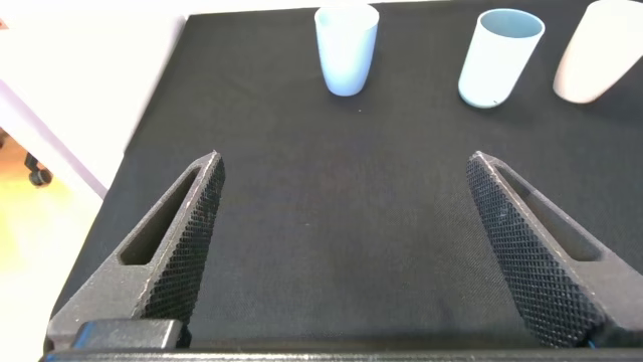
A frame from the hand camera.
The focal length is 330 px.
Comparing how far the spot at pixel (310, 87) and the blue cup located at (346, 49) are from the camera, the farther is the spot at pixel (310, 87).
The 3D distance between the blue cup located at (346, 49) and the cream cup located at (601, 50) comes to 290 mm.
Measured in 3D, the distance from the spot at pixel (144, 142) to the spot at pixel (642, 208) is 577 mm.
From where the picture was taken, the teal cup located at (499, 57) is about 365 mm away.
